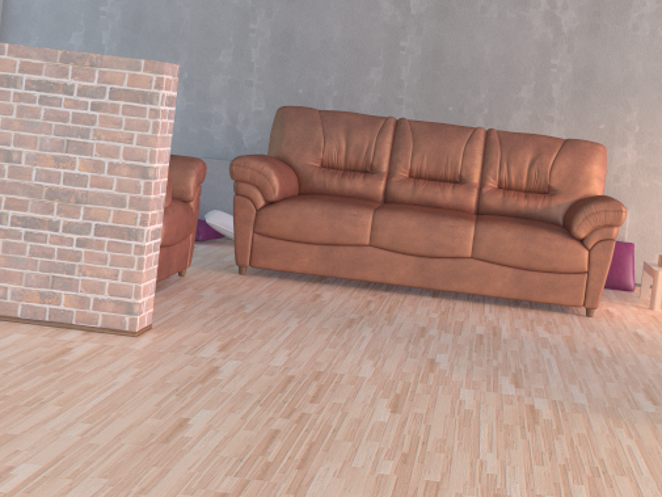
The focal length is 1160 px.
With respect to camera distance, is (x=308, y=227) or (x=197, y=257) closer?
(x=308, y=227)

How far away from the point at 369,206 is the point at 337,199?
0.22 m

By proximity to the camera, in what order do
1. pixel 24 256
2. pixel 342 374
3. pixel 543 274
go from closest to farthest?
1. pixel 342 374
2. pixel 24 256
3. pixel 543 274

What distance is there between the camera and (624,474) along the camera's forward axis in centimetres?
335

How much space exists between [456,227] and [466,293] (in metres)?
0.36

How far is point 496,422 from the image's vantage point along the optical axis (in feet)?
12.5

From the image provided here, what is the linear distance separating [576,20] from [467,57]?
31.2 inches

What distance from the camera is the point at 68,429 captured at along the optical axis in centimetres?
330

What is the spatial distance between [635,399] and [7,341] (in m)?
2.30

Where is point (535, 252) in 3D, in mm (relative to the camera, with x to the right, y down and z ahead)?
(1103, 24, 6227)

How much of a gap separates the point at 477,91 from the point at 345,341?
3481 millimetres

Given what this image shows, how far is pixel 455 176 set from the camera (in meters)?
6.97

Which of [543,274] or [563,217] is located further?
[563,217]

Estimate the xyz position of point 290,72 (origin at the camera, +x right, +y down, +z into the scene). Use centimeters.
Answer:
(-28, -122, 809)

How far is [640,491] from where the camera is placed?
3199 millimetres

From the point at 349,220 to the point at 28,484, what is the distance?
12.1ft

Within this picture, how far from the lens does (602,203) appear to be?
243 inches

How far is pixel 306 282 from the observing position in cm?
647

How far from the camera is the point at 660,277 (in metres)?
6.78

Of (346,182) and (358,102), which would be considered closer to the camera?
(346,182)

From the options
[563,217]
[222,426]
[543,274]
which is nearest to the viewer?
[222,426]

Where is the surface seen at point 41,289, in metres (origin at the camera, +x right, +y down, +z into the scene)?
(-1.10, 0.15, 4.63)

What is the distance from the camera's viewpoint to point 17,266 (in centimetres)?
464
